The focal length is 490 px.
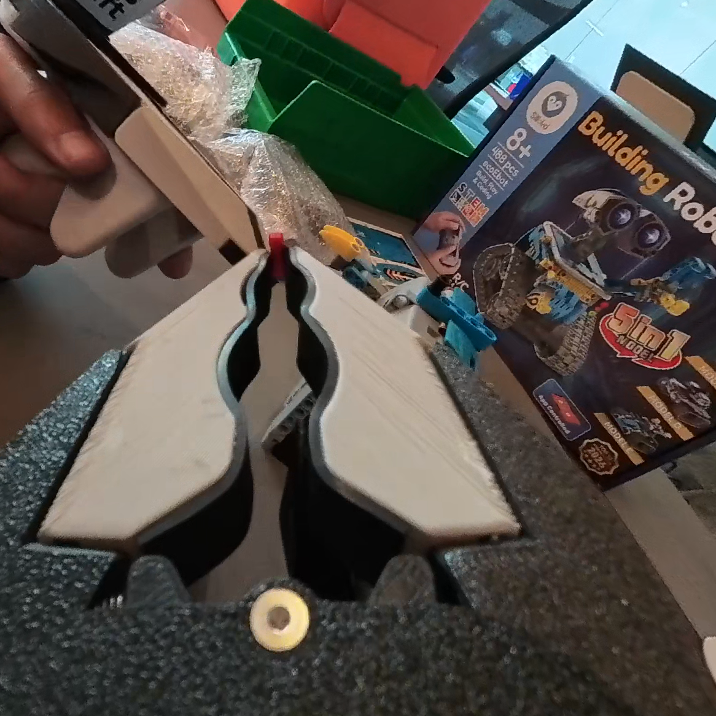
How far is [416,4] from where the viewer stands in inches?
24.08

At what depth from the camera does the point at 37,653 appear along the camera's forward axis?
0.05 metres

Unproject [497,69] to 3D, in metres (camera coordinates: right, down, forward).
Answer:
(0.301, -0.656, 1.105)

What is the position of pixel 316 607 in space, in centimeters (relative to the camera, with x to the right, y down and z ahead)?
(-0.5, 2.6, 5.7)

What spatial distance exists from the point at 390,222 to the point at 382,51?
26.4cm

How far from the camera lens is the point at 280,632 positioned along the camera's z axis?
55 mm

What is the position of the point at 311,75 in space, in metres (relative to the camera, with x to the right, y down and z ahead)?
(-0.065, -0.369, 0.602)

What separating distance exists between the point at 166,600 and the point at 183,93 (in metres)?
0.46

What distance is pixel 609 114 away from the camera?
0.43 metres

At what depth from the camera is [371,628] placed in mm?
55

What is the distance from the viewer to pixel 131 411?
0.256 ft

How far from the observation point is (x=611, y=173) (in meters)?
0.44

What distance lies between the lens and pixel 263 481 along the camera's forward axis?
26.0 centimetres

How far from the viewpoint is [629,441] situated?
0.46 meters

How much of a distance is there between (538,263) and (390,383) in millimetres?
441
